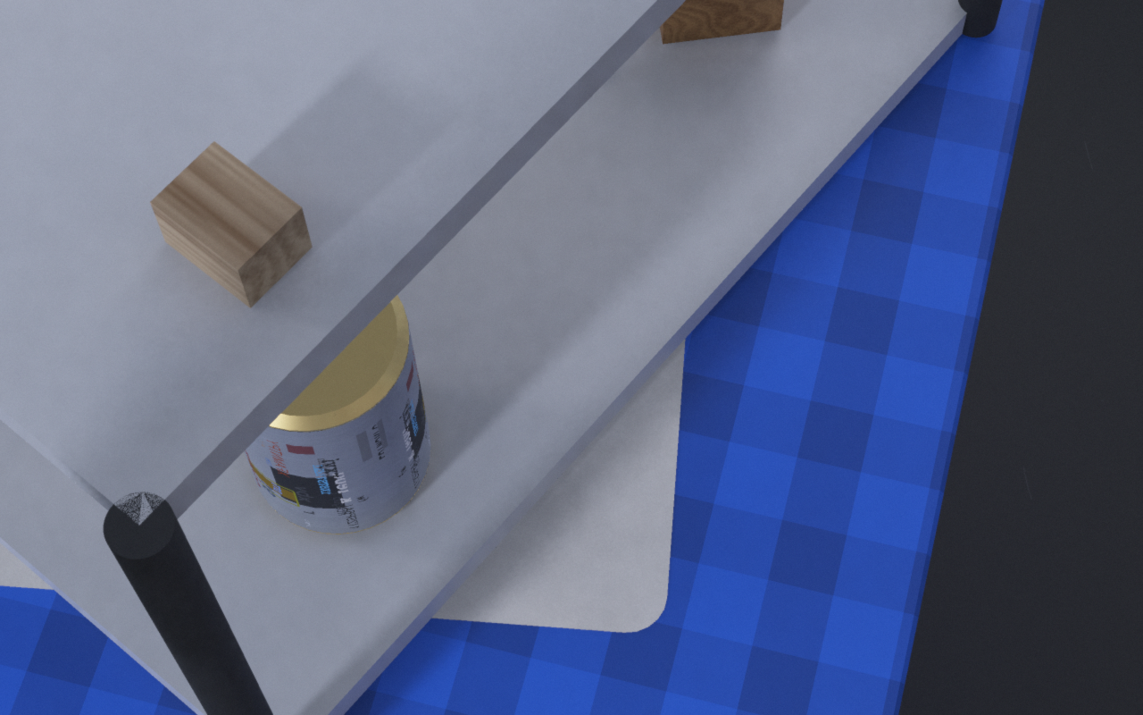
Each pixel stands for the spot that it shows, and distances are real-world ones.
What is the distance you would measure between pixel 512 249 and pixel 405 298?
51mm

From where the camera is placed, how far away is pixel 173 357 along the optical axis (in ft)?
2.060

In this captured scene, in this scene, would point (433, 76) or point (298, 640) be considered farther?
point (298, 640)

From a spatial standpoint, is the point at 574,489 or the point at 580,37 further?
the point at 574,489

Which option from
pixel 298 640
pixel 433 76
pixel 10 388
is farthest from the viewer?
pixel 298 640

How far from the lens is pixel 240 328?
2.072 ft

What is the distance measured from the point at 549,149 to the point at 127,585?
0.868 ft

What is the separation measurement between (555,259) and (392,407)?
15.6 cm

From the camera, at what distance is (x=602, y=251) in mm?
936

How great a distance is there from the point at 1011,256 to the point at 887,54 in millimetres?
912

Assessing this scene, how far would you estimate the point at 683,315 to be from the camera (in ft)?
3.025

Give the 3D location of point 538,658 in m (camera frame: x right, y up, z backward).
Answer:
(-0.013, -0.121, -0.874)

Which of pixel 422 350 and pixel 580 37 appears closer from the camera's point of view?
pixel 580 37

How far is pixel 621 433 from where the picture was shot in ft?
3.006

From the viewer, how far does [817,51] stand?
98.0 centimetres

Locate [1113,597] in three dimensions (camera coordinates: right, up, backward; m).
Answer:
(0.430, -0.190, -1.721)

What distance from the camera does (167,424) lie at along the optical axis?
0.619m

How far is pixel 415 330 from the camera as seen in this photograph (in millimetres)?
922

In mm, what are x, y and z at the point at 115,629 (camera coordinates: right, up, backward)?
(-182, -109, -865)

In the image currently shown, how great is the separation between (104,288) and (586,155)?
357 millimetres

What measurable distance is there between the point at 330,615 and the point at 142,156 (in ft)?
0.876

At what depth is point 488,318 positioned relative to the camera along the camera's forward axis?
3.029ft

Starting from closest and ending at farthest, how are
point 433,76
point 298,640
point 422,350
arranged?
point 433,76 < point 298,640 < point 422,350
